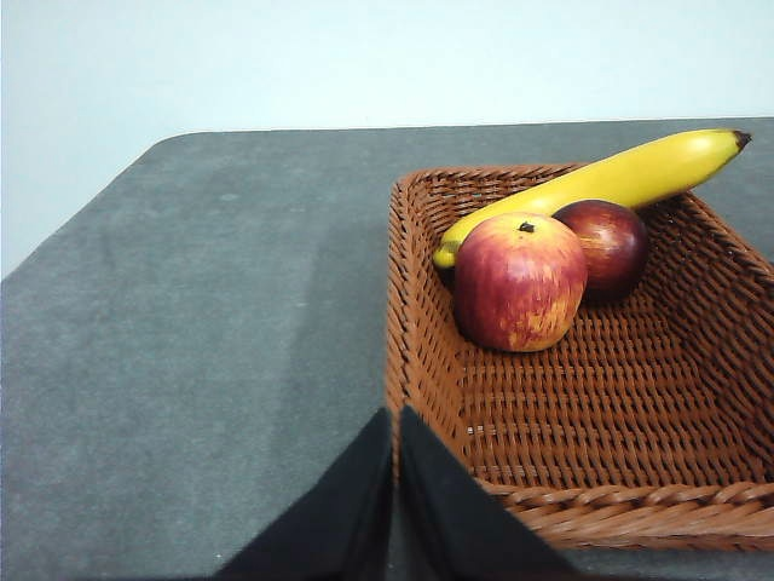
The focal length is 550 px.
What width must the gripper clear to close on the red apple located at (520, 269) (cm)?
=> 6.7 cm
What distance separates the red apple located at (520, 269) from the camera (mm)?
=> 271 mm
